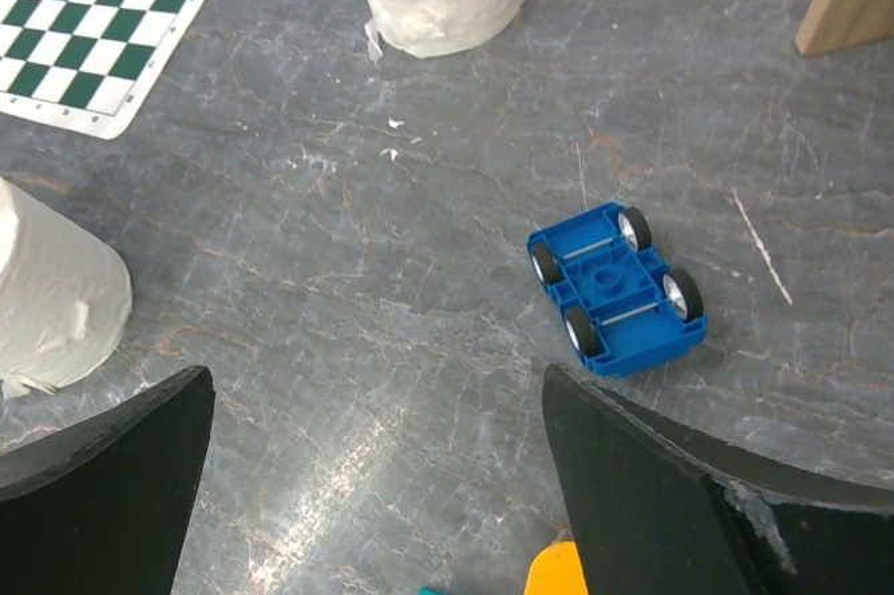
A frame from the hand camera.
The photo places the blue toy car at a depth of 275 mm.
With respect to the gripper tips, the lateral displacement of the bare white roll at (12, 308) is 208 mm to the left.
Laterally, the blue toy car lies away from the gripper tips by 118 mm to the right.
